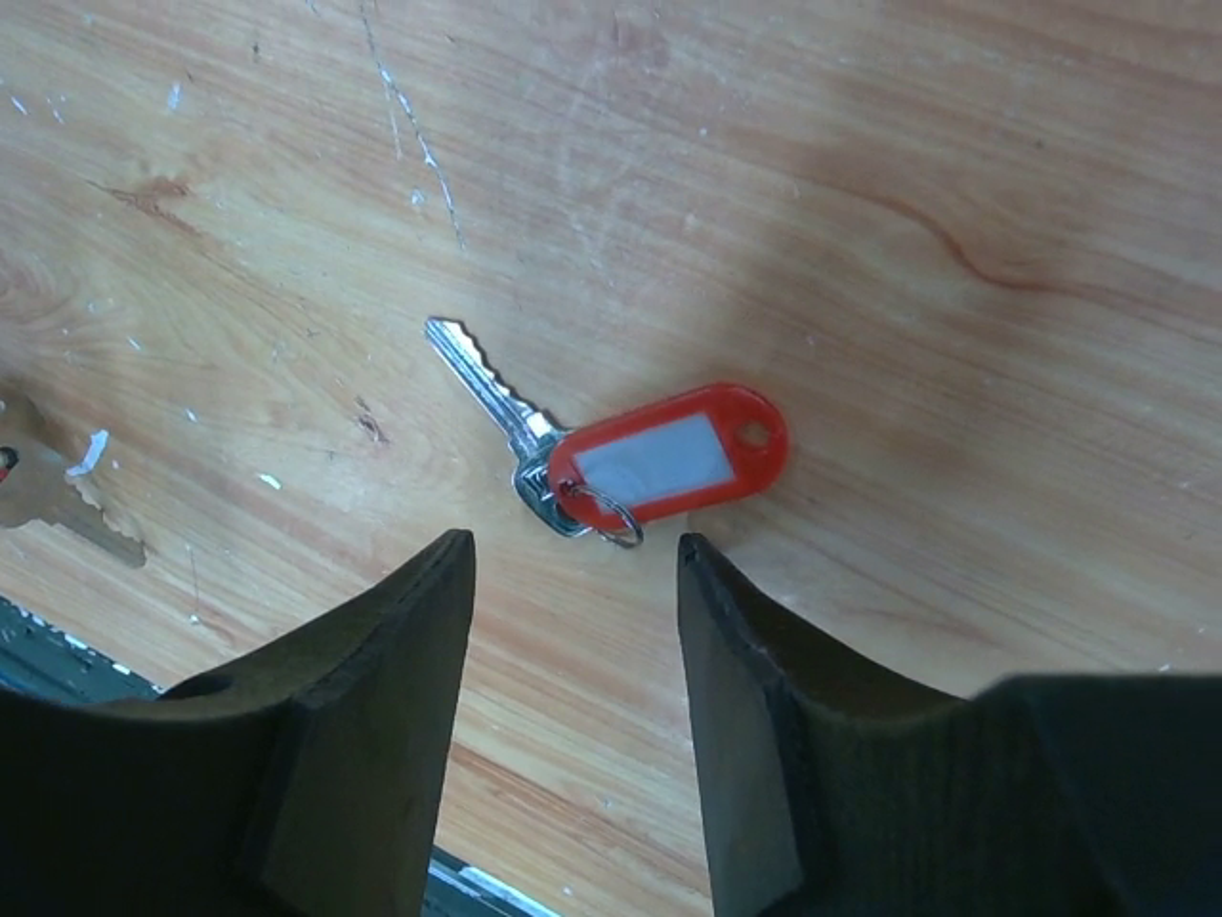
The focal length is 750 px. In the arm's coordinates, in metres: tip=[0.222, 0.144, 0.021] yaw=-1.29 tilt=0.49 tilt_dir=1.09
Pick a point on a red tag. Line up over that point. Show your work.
Red tag: pixel (707, 447)
Where the gripper would land: (585, 532)
Gap right in the picture ≈ 0.024 m
Gap up in the picture ≈ 0.025 m
Picture right, in the arm's axes = (cos(yaw), sin(yaw)) = (cos(-1.29), sin(-1.29)) = (0.277, -0.961)
Picture up, in the arm's axes = (-sin(yaw), cos(yaw)) = (0.961, 0.277)
Move = gap right * picture right + gap up * picture up = 0.024 * (0.277, -0.961) + 0.025 * (0.961, 0.277) = (0.031, -0.016) m
Target = tip + move = (0.222, 0.144) + (0.031, -0.016) = (0.253, 0.128) m
Length of the move = sqrt(0.031^2 + (-0.016)^2) = 0.035 m
Lined up before moving (within 0.02 m)? 0.035 >= 0.02, so no
